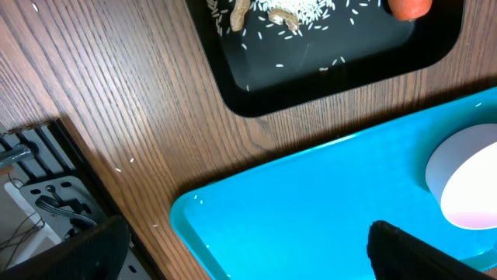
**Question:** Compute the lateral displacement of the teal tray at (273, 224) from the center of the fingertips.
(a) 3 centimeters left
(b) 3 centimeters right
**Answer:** (b)

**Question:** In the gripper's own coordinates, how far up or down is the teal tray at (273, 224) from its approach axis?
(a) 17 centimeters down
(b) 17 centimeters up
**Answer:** (a)

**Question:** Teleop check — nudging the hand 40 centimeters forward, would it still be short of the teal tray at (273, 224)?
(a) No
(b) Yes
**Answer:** (a)

